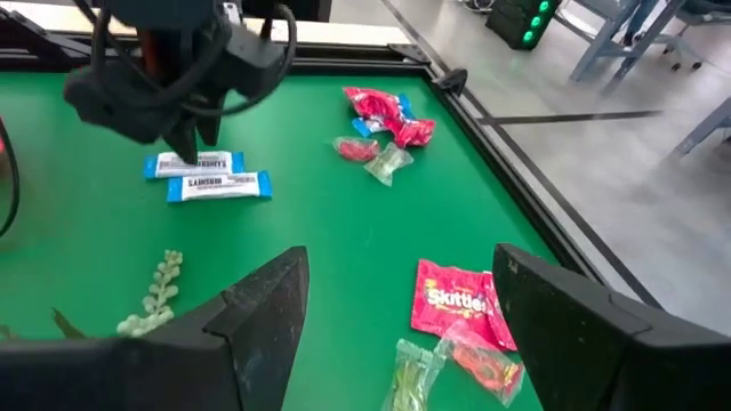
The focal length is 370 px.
To grab the shiny red candy packet located at (x=455, y=296), do I steer left or right? Answer in a sentence.
With the gripper as reference, the shiny red candy packet located at (x=455, y=296) sits to the right.
how far till the fingertips are even with the shiny red candy packet located at (x=455, y=296)
Answer in a sentence.
Projected onto the approach axis, the distance from the fingertips to the shiny red candy packet located at (x=455, y=296) comes to 7.6 inches.
